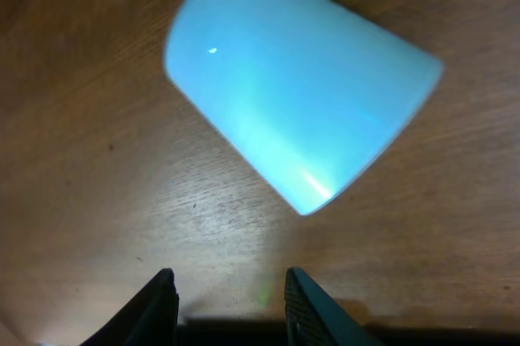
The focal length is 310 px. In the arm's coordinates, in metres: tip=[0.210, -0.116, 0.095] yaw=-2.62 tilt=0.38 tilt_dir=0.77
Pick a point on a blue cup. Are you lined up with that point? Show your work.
Blue cup: at (308, 86)
Spot straight below the gripper: (300, 144)
Gap right in the image ≈ 0.010 m
Gap up in the image ≈ 0.051 m
Image right, in the arm's axes = (cos(yaw), sin(yaw)) = (cos(-2.62), sin(-2.62)) = (-0.867, -0.498)
Image up, in the arm's axes = (-sin(yaw), cos(yaw)) = (0.498, -0.867)
Move = gap right × image right + gap up × image up = 0.010 × (-0.867, -0.498) + 0.051 × (0.498, -0.867) = (0.017, -0.049) m
Goal = tip + move = (0.210, -0.116) + (0.017, -0.049) = (0.227, -0.165) m
Length of the move = √(0.017² + (-0.049)²) = 0.052 m
Lined up (within 0.02 m)? 0.052 ≥ 0.02, so no
